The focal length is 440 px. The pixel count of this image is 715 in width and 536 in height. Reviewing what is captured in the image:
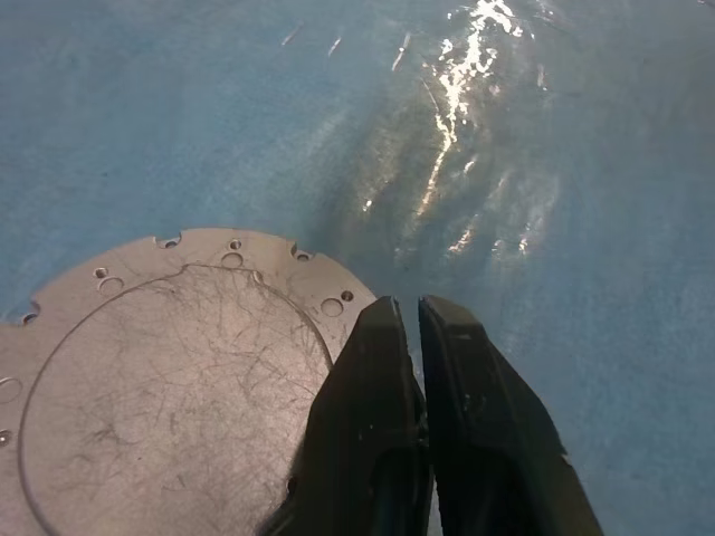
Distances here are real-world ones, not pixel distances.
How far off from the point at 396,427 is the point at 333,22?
24.9 centimetres

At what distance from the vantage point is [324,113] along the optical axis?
0.669 feet

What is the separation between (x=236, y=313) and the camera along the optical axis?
128 millimetres

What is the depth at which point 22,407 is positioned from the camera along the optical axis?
103mm

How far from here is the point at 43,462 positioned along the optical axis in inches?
3.75

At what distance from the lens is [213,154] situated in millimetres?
181

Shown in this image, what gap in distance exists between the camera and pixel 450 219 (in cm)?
17.9

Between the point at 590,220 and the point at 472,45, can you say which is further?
the point at 472,45

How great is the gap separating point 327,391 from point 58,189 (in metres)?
0.149

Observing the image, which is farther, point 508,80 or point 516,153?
point 508,80

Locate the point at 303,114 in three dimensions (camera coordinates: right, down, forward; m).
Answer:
(-0.027, -0.074, 0.201)

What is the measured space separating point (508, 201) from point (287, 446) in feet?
0.452

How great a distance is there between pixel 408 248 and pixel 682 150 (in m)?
0.163

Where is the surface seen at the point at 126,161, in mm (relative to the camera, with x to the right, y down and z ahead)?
(-94, -45, 173)

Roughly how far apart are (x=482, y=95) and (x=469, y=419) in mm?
205

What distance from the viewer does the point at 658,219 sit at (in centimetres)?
19.1

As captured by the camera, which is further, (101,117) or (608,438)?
(101,117)

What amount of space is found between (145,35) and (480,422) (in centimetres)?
24.8

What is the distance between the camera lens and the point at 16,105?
0.183m

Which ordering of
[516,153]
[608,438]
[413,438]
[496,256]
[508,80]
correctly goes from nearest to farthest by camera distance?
[413,438]
[608,438]
[496,256]
[516,153]
[508,80]

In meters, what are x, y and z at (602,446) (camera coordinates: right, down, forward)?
(0.074, 0.053, 0.135)

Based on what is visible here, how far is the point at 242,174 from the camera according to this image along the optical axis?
17.6cm

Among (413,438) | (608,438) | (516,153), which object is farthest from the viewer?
(516,153)
